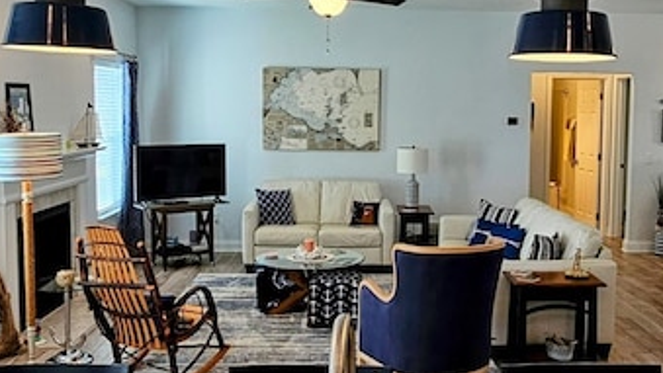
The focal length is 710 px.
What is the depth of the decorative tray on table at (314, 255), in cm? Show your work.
Edge pixels: (286, 256), (334, 255)
True size ≈ 37.5 cm
Size in pixels = sqrt((334 - 286)^2 + (256 - 255)^2) = 48 px
Depth = focal length * true size / size in pixels = 710 * 37.5 / 48 = 554.7 cm
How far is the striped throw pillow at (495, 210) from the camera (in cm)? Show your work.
Edge pixels: (478, 209), (518, 216)
True size ≈ 35.5 cm
Size in pixels = sqrt((518 - 478)^2 + (216 - 209)^2) = 41 px
Depth = focal length * true size / size in pixels = 710 * 35.5 / 41 = 614.8 cm
